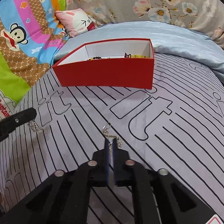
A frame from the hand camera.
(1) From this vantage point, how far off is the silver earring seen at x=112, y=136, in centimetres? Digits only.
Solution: 15.4
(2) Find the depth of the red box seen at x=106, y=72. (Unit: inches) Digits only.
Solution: 7.8
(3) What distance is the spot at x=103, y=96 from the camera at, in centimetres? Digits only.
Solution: 20.9
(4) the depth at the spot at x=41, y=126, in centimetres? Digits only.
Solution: 18.8
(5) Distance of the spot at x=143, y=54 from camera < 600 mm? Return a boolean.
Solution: true
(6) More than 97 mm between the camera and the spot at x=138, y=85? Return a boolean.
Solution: true
